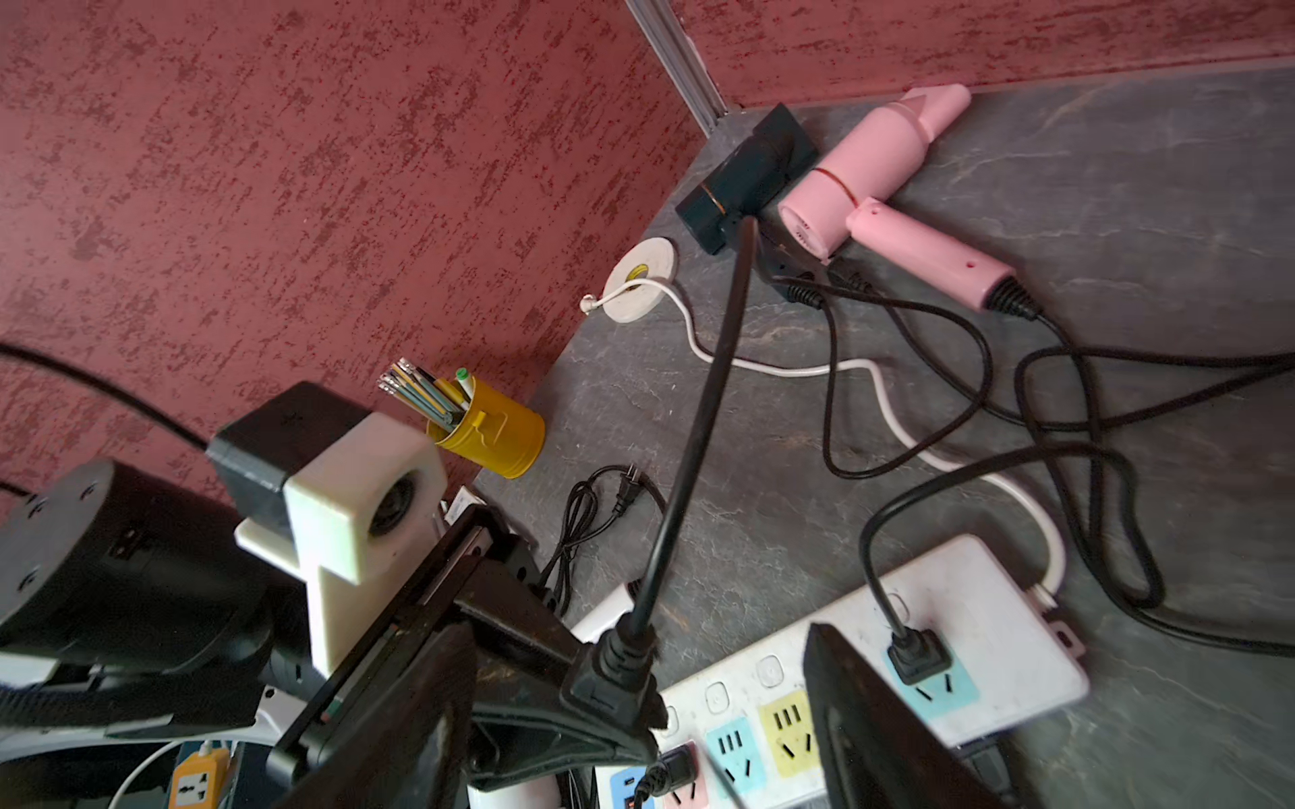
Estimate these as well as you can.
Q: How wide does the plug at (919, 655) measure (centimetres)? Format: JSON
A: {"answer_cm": 2.8}
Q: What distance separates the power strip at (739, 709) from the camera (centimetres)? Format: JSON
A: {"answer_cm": 29.4}
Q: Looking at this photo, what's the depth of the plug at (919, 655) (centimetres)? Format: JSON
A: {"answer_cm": 23.8}
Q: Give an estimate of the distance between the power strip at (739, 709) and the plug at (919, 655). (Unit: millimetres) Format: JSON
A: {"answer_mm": 117}
